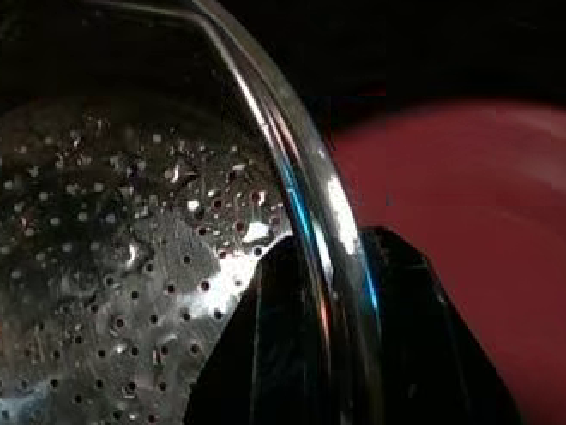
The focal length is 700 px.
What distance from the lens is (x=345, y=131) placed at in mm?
269

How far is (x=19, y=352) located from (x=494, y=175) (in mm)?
151

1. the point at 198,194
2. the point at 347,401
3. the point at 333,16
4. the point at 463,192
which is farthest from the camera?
the point at 333,16

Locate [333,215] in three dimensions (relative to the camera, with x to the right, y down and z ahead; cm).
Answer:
(0.6, 0.0, 7.9)

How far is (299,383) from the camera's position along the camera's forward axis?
73 millimetres

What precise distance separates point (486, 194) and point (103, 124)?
0.130m

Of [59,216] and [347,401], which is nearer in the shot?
[347,401]

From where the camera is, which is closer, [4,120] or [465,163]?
[4,120]

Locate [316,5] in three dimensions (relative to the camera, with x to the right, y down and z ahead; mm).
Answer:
(16, -103, 341)

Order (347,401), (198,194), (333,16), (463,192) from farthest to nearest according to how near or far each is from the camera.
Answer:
(333,16) > (463,192) > (198,194) > (347,401)

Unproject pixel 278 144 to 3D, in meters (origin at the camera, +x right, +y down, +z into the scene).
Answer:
(-0.001, -0.008, 0.081)

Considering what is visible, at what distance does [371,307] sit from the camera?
0.077 meters

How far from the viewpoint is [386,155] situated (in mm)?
249

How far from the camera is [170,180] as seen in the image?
0.143 metres

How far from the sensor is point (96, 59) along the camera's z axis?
13.7 centimetres

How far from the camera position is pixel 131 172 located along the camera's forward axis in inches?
5.75

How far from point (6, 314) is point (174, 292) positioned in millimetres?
41

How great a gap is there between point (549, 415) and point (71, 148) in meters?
0.141

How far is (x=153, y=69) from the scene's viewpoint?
0.135m

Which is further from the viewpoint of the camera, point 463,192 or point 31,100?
point 463,192

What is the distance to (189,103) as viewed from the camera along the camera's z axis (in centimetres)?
14.0

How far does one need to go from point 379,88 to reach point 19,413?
7.50 inches
